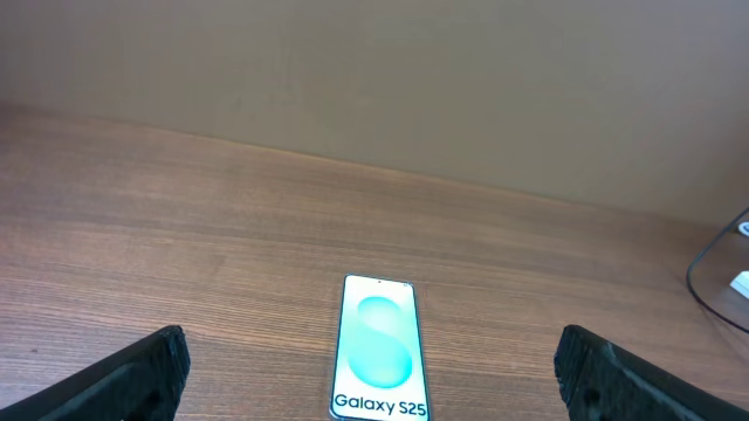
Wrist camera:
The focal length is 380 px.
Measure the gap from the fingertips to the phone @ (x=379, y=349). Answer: 21.9 centimeters.
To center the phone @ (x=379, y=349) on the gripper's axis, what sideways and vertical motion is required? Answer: Right: 0.4 centimeters; down: 15.9 centimeters.
